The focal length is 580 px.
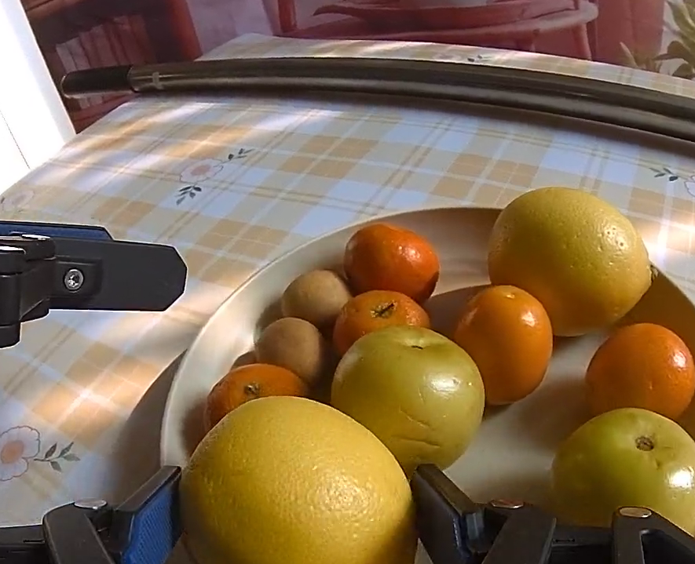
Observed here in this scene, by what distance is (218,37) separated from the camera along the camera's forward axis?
68.8 centimetres

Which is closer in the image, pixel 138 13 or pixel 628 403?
pixel 628 403

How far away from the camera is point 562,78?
35.4 cm

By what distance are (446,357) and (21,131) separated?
1312mm

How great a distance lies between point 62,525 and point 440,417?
0.340ft

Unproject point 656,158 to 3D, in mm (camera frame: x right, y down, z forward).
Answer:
(190, -79, 319)

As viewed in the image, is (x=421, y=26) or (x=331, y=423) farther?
(x=421, y=26)

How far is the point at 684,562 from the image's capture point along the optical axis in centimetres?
7.0

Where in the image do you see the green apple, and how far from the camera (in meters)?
(409, 398), 0.155 meters

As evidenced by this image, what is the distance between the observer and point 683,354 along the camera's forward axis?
0.169 m

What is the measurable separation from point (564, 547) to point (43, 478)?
20.9cm

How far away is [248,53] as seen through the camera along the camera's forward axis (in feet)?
1.927

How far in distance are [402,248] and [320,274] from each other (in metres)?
0.034

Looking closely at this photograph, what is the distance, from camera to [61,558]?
6.9cm

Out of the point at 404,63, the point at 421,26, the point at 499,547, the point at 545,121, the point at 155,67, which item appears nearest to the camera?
the point at 499,547

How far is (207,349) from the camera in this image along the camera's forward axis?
22.1 cm

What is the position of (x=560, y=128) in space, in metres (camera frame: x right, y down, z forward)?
(0.139, -0.102, 0.357)

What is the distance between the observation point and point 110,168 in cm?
42.3

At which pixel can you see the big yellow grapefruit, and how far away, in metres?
(299, 507), 0.105 metres
